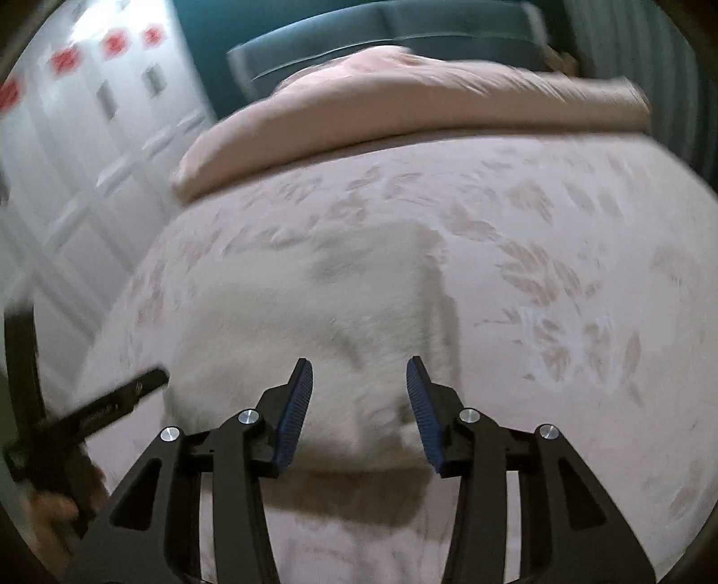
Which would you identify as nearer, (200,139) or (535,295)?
(535,295)

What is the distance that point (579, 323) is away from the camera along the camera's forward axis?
18.7 centimetres

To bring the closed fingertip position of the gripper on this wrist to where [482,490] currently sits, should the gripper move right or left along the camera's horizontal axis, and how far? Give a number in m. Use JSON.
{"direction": "right", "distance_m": 0.027}

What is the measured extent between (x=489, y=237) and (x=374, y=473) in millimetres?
262

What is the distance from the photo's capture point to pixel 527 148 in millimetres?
425

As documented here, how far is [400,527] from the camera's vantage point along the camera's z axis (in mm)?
130

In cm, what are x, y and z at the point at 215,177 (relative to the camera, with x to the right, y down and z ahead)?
(-42.5, -34.1, 68.4)

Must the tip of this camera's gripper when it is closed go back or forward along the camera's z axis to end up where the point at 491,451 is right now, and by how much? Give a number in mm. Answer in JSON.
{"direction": "back", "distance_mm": 70}

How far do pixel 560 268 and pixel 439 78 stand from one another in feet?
1.796

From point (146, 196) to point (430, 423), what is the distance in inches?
65.89

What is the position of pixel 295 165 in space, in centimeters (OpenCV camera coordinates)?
(-15.4, -30.2, 59.9)

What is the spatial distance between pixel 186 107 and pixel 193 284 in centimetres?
175.8

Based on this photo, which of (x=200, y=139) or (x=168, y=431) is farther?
(x=200, y=139)

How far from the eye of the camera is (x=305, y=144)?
24.68 inches

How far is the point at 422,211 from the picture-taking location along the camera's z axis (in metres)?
0.345

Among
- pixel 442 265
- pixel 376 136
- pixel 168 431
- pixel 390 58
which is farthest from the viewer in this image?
pixel 390 58

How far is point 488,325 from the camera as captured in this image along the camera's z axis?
0.215 m

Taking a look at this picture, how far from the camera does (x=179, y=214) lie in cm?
63.3

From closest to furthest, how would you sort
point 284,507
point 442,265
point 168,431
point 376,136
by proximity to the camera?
point 168,431 → point 284,507 → point 442,265 → point 376,136

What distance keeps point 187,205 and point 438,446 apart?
85.2 centimetres

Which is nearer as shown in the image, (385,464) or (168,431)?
(168,431)

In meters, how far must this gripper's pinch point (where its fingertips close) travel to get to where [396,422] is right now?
0.039

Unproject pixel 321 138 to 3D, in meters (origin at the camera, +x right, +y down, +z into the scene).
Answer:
(-0.097, -0.389, 0.616)

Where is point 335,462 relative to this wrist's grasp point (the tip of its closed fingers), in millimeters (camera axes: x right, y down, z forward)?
(-15, 61, 7)

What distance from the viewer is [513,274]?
24.2 centimetres

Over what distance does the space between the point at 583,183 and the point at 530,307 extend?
0.310m

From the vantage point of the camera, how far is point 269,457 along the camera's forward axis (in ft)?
0.205
